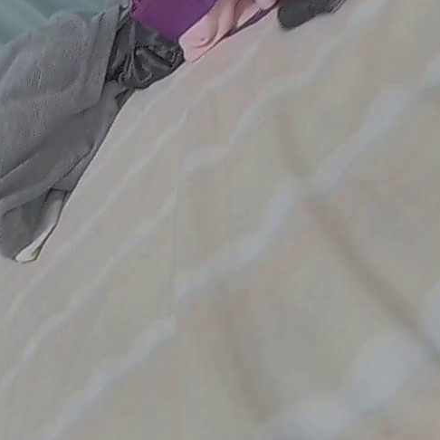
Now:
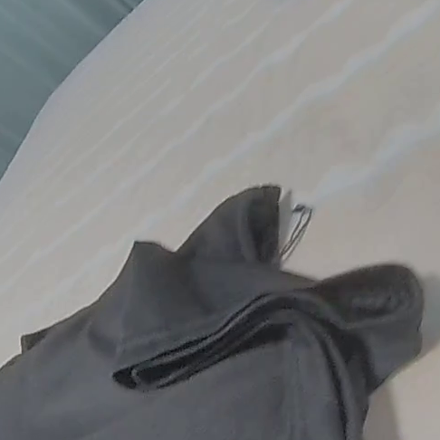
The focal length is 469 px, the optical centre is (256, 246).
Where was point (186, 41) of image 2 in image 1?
out of view
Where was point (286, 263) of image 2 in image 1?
out of view
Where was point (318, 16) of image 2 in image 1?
[13, 302]
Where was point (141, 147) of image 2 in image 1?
out of view
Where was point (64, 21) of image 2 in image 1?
out of view
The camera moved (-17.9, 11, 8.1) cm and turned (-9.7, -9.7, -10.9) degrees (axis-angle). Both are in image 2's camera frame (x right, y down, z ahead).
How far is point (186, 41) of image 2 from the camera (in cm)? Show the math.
Same point in image 1: out of view, so can't triangulate
Estimated depth ≈ 53.0 cm
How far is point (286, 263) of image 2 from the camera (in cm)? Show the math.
Same point in image 1: out of view, so can't triangulate
Estimated depth ≈ 19.4 cm
